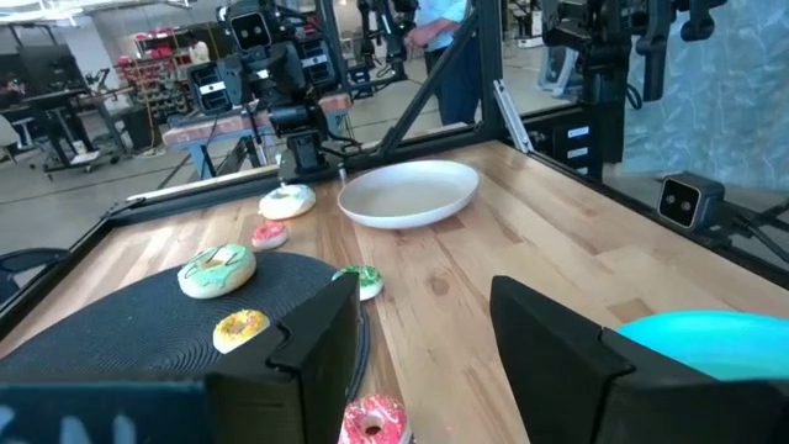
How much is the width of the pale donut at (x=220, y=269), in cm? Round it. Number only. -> 8
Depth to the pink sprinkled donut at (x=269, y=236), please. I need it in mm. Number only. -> 529
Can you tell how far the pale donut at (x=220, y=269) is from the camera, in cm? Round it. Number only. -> 44
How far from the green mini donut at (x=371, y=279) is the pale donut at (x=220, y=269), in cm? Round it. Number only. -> 17
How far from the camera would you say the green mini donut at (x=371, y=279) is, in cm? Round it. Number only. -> 40
